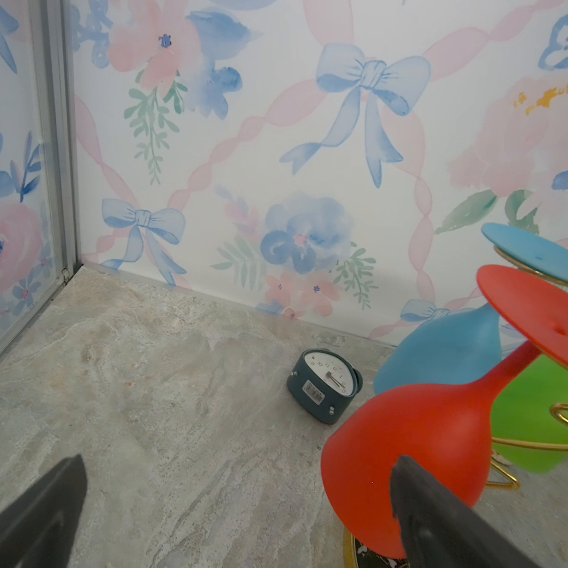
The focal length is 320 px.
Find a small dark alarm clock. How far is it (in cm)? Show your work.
Pixel: (324, 381)
Edges: (304, 406), (341, 358)
Size in pixels = sqrt((341 - 304)**2 + (406 - 358)**2) = 61 px
Physical size ~ 8.7 cm
Distance = focal length * physical size / size in pixels = 320 * 8.7 / 61 = 45.6 cm
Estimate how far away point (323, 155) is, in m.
0.469
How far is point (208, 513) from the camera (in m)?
0.329
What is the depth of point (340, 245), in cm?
54.4
